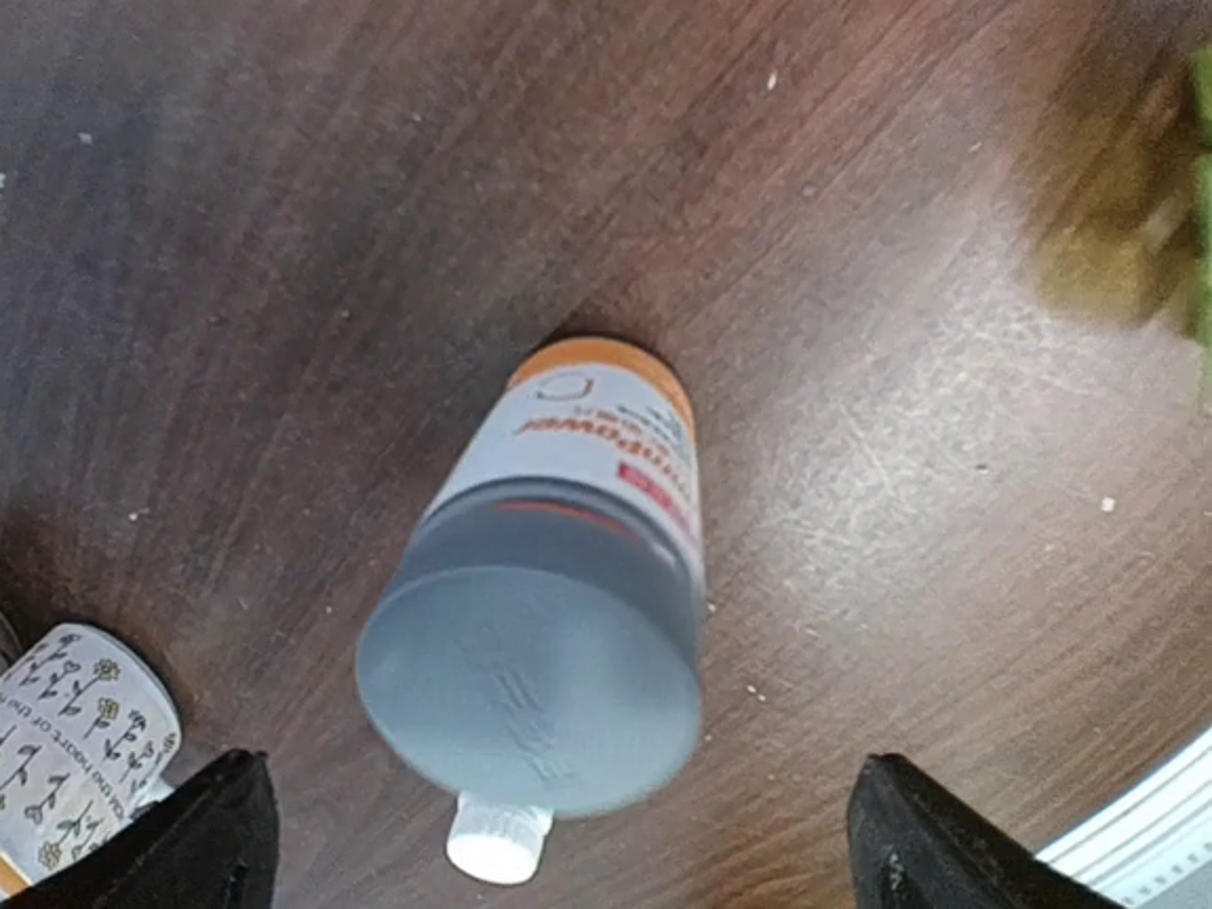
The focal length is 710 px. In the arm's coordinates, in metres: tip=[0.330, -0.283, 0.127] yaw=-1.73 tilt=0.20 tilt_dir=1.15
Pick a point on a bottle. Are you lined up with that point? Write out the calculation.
Bottle: pixel (525, 659)
Going straight down, the gripper lands at: (575, 766)
Offset right in the image ≈ -0.007 m
Offset up in the image ≈ 0.021 m
Image right, in the arm's axes = (cos(yaw), sin(yaw)) = (cos(-1.73), sin(-1.73)) = (-0.159, -0.987)
Image up, in the arm's axes = (-sin(yaw), cos(yaw)) = (0.987, -0.159)
Move = offset right × image right + offset up × image up = -0.007 × (-0.159, -0.987) + 0.021 × (0.987, -0.159) = (0.022, 0.004) m
New position = tip + move = (0.330, -0.283) + (0.022, 0.004) = (0.352, -0.279) m
Distance to move = √(0.022² + 0.004²) = 0.022 m
Lined up (within 0.02 m)? 0.022 ≥ 0.02, so no
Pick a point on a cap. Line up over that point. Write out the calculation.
Cap: pixel (498, 838)
Going straight down, the gripper lands at: (575, 766)
Offset right in the image ≈ -0.033 m
Offset up in the image ≈ -0.104 m
Image right, in the arm's axes = (cos(yaw), sin(yaw)) = (cos(-1.73), sin(-1.73)) = (-0.159, -0.987)
Image up, in the arm's axes = (-sin(yaw), cos(yaw)) = (0.987, -0.159)
Move = offset right × image right + offset up × image up = -0.033 × (-0.159, -0.987) + (-0.104) × (0.987, -0.159) = (-0.097, 0.049) m
New position = tip + move = (0.330, -0.283) + (-0.097, 0.049) = (0.233, -0.234) m
Distance to move = √((-0.097)² + 0.049²) = 0.109 m
Lined up before the move (within 0.02 m)? 0.109 ≥ 0.02, so no
